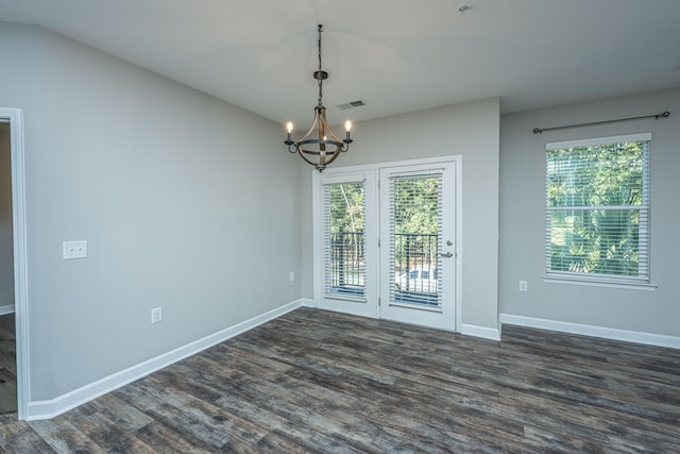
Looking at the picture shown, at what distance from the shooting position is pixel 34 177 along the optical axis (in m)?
2.04

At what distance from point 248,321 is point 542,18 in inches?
158

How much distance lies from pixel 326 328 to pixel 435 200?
2.10 metres

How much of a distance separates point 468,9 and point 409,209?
7.39ft

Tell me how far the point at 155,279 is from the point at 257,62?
2153 mm

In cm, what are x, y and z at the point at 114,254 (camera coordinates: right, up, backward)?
(-186, -23, -245)

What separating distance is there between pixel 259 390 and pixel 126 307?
4.37 ft

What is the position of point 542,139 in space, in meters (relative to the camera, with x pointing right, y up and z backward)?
(2.52, 1.09, -3.71)

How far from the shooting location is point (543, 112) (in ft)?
12.2

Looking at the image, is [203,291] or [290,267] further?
[290,267]

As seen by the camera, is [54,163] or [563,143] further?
[563,143]

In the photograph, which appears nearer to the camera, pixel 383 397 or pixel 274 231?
pixel 383 397

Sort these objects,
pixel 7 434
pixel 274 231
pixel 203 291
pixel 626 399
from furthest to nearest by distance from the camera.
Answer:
pixel 274 231
pixel 203 291
pixel 626 399
pixel 7 434

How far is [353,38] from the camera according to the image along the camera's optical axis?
7.39ft

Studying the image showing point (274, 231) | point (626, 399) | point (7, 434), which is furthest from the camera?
point (274, 231)

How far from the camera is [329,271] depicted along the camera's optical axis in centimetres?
448

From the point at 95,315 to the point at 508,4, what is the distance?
12.1ft

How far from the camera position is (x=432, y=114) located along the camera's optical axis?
3.65 m

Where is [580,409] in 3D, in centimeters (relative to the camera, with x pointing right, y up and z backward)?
(173, -131, -214)

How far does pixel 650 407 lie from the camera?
217 cm

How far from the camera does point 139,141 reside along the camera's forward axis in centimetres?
262

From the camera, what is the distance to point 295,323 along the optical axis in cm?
392

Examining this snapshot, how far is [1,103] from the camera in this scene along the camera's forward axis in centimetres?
198
